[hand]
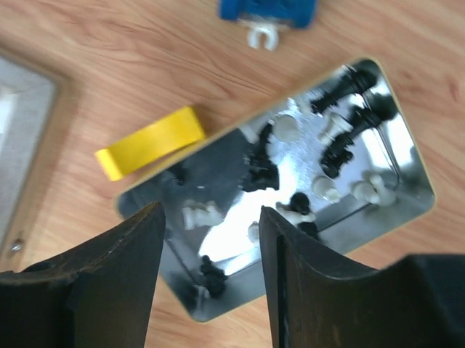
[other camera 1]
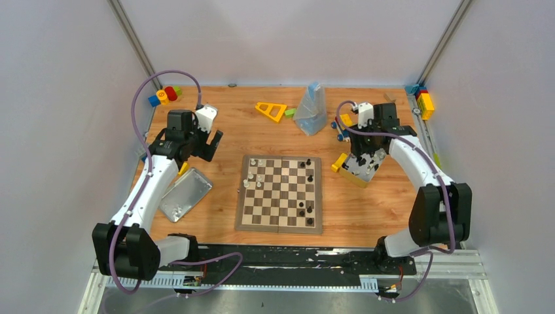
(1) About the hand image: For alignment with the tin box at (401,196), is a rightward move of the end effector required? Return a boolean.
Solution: True
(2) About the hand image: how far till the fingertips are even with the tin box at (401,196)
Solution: Approx. 5.0 centimeters.
